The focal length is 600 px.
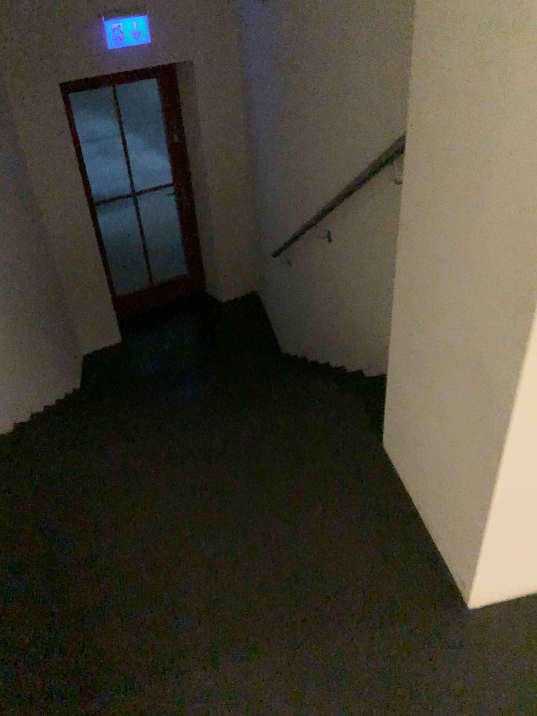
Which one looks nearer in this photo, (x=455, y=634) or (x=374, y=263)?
(x=455, y=634)

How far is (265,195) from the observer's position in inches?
166

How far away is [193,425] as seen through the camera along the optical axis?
2.06m

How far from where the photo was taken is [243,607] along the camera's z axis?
4.82 ft

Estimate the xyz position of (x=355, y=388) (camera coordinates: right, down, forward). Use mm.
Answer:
(366, 160, 2479)

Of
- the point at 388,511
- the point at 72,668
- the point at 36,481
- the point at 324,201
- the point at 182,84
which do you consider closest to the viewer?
the point at 72,668

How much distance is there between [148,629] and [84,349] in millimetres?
3700

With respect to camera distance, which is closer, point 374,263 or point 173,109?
point 374,263

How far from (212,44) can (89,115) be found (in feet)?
3.50

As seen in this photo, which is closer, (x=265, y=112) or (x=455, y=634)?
(x=455, y=634)

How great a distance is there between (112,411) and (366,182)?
141 cm

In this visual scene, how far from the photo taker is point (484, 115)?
1002mm

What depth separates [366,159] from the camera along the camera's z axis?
89.2 inches

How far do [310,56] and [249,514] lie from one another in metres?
2.10

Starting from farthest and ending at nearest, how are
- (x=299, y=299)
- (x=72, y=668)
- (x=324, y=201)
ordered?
(x=299, y=299) → (x=324, y=201) → (x=72, y=668)

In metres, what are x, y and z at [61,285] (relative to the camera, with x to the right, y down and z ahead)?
(-1.59, -0.50, 4.59)

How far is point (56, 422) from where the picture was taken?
8.34 feet

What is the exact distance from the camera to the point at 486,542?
4.35 feet

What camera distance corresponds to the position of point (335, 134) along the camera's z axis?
255 cm

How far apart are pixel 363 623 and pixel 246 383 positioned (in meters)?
1.82

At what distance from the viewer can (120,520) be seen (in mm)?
1710

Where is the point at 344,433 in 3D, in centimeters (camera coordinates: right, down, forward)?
(25, 27, 196)

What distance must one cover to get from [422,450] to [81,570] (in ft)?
3.13
